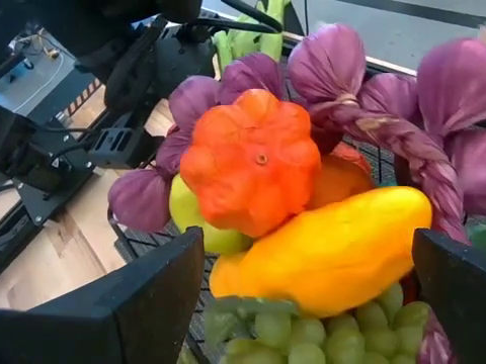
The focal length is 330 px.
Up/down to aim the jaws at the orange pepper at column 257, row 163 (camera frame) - up
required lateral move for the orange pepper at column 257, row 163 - left
